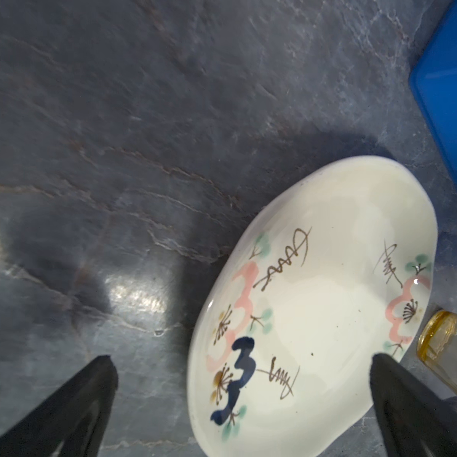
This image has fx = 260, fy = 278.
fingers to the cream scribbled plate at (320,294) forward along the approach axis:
2.9 inches
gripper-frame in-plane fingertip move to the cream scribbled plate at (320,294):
right: 2.2 inches, then down: 1.1 inches
